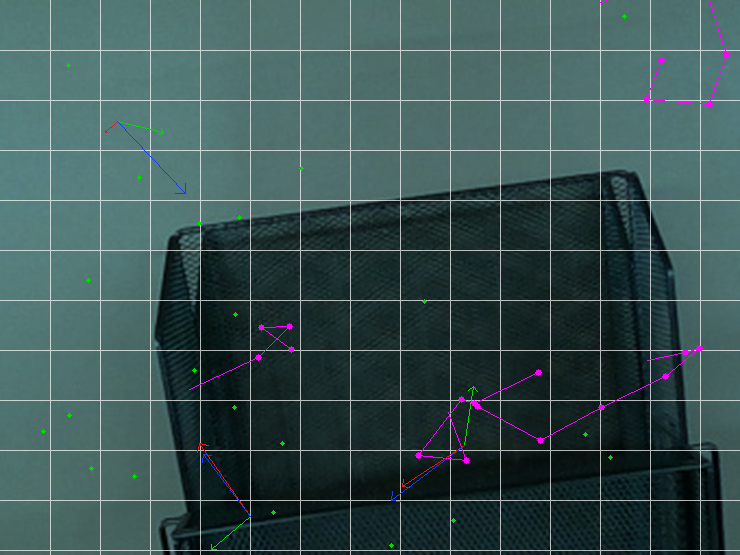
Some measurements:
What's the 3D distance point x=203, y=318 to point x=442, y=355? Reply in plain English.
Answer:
The distance separating point x=203, y=318 and point x=442, y=355 is roughly 14.6 cm.
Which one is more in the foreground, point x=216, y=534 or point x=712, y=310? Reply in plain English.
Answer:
Between point x=712, y=310 and point x=216, y=534, the nearer to the camera turns out to be point x=216, y=534.
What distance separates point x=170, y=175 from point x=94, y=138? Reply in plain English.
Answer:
The segment joining point x=170, y=175 and point x=94, y=138 has a length of 5.0 cm.
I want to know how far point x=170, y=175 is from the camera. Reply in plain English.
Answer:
Point x=170, y=175 has a depth from the camera of 51.6 cm.
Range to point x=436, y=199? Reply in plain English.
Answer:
The scene depth at point x=436, y=199 is 51.0 cm.
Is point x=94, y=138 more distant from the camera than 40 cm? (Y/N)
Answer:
Y
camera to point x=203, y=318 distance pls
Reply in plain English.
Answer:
In camera coordinates, point x=203, y=318 has a depth of 47.5 cm.
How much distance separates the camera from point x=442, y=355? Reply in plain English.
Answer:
Along the camera's viewing axis, point x=442, y=355 is 51.6 cm out.
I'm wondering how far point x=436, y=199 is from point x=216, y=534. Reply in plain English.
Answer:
The Euclidean distance from point x=216, y=534 to point x=436, y=199 measures 23.6 cm.
